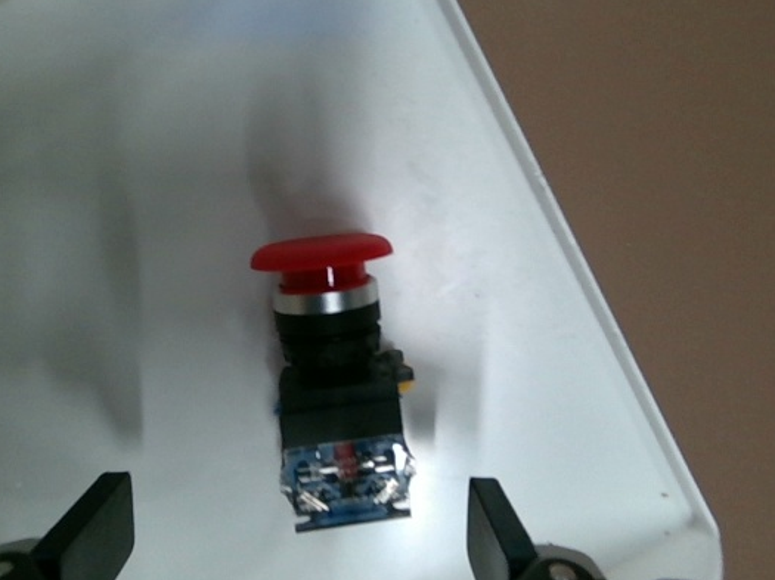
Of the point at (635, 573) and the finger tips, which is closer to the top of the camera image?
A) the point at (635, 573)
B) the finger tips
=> B)
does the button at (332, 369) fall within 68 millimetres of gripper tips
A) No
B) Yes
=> B)
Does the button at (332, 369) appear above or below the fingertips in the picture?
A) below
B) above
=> B)
